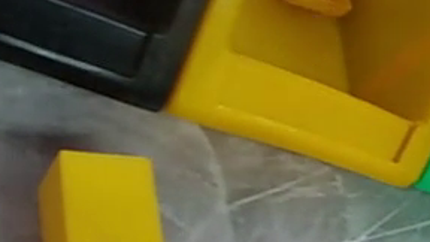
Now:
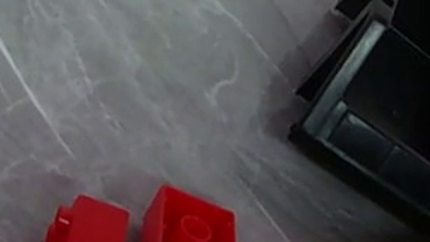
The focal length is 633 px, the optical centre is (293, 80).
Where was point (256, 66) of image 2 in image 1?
out of view
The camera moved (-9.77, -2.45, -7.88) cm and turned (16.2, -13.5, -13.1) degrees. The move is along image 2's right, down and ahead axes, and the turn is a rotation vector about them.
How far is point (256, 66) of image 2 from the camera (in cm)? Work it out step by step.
Same point in image 1: out of view, so can't triangulate
Estimated depth ≈ 33.6 cm
